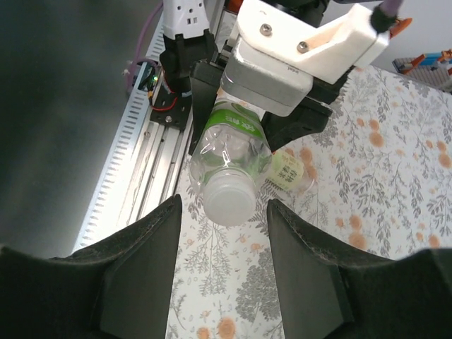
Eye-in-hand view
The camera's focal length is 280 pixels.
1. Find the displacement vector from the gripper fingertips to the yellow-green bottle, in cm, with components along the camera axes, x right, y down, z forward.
(11.9, -1.3, 36.6)
